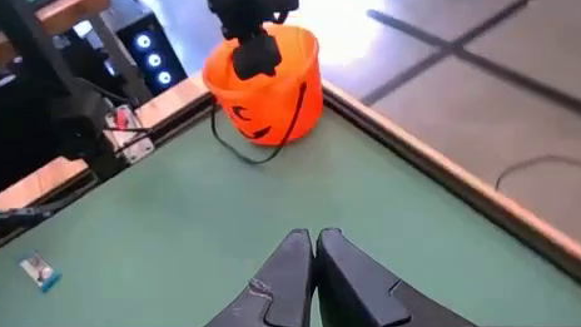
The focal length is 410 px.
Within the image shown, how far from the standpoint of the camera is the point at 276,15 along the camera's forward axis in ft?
1.803

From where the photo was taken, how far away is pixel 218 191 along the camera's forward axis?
2.146ft

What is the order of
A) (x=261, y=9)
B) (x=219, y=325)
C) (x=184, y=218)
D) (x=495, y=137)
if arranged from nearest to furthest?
1. (x=219, y=325)
2. (x=261, y=9)
3. (x=184, y=218)
4. (x=495, y=137)

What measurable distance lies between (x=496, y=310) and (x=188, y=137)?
22.66 inches

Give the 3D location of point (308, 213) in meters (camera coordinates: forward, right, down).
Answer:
(0.577, 0.025, 0.071)

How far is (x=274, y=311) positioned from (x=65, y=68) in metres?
0.639

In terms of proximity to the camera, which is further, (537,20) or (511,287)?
(537,20)

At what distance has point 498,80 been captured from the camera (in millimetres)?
1971

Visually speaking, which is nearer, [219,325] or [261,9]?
[219,325]

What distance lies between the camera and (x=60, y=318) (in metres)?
0.563

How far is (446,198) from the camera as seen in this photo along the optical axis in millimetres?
534

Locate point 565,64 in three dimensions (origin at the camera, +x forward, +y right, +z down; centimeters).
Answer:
(192.9, 127.9, -45.9)

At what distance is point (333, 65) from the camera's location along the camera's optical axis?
240.9cm

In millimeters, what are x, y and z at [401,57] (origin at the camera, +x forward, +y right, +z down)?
(2301, 614, -588)

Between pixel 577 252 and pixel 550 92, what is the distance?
169.3 cm

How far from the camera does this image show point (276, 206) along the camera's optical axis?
1.976 feet

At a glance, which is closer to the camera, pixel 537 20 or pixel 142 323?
pixel 142 323

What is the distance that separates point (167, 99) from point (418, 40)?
6.166 feet

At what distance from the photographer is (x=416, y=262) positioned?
19.09 inches

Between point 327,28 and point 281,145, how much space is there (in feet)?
7.289

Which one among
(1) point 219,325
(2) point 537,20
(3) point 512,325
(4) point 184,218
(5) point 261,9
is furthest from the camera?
(2) point 537,20

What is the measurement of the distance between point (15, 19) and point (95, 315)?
40.1 centimetres

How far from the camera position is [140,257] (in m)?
0.602
